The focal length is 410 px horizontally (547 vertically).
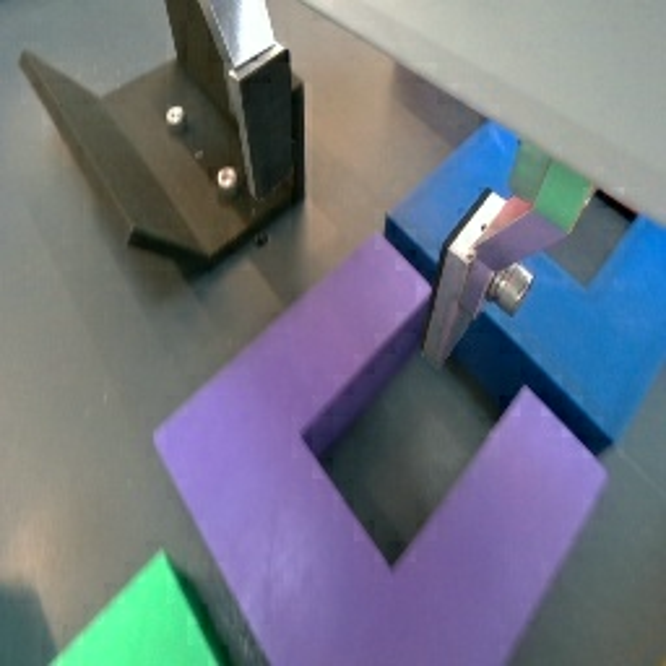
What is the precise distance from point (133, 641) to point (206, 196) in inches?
5.84

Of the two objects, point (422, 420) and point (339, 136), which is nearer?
point (422, 420)

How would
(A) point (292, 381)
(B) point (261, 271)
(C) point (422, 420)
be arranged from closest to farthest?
1. (A) point (292, 381)
2. (C) point (422, 420)
3. (B) point (261, 271)

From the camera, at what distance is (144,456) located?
15.3 cm

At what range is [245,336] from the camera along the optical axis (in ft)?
0.576

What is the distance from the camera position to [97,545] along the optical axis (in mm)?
139

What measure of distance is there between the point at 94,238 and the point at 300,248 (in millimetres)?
101

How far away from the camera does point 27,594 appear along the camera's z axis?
0.435 feet

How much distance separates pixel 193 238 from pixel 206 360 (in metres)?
0.046

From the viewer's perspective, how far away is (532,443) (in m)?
0.125

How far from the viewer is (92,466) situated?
0.494 ft

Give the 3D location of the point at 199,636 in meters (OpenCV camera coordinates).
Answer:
(-0.032, 0.058, 0.102)

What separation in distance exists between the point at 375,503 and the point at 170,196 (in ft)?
0.480

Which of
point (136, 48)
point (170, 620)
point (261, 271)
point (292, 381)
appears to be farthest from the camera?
point (136, 48)

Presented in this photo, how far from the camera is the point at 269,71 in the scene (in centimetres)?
15.0

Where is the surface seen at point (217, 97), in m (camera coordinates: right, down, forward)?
(-0.061, -0.099, 0.226)

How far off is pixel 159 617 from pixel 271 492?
0.120ft

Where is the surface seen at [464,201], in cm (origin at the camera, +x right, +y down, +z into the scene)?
(5.8, -4.1, 16.9)

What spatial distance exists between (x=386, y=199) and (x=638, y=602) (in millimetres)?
160

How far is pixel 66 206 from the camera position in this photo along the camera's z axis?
0.207 metres

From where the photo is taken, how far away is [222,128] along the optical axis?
223 millimetres

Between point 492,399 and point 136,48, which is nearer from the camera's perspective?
point 492,399
